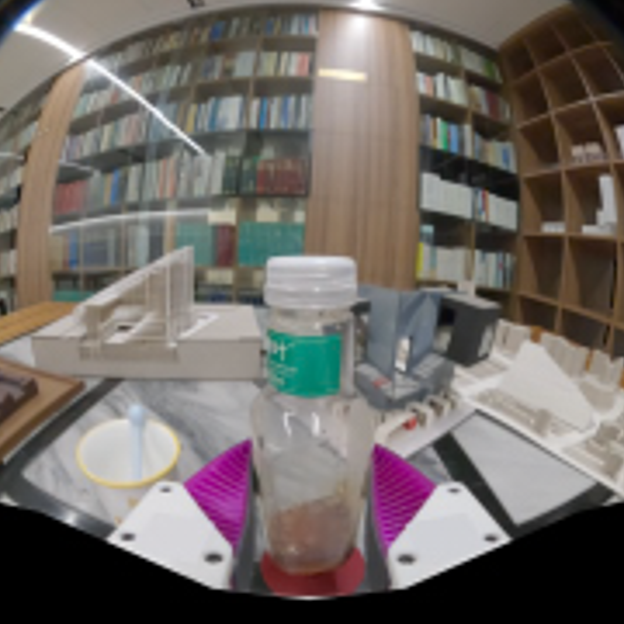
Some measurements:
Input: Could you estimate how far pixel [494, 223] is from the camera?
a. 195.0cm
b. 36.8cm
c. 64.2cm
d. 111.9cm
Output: a
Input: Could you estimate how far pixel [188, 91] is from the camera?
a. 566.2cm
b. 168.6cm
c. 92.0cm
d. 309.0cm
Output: b
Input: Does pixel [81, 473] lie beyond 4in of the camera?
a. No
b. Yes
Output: b
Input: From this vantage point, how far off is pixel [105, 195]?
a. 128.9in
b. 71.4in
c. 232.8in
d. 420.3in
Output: b
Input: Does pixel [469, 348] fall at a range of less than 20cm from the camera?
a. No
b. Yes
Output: a
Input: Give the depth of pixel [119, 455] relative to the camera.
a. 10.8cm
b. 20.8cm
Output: b
